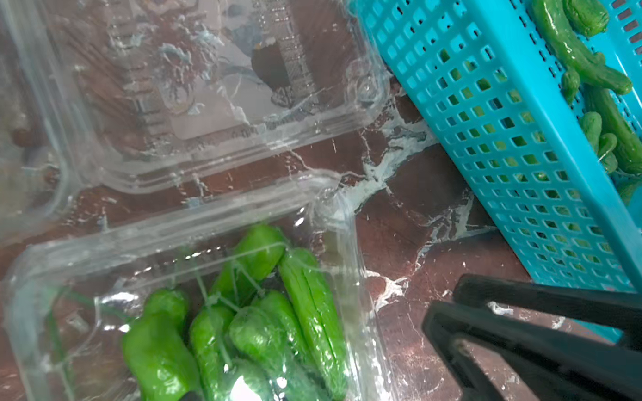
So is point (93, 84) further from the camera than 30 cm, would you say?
nope
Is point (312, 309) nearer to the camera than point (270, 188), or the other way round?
Point (312, 309) is closer.
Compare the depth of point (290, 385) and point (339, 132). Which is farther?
Point (339, 132) is further.
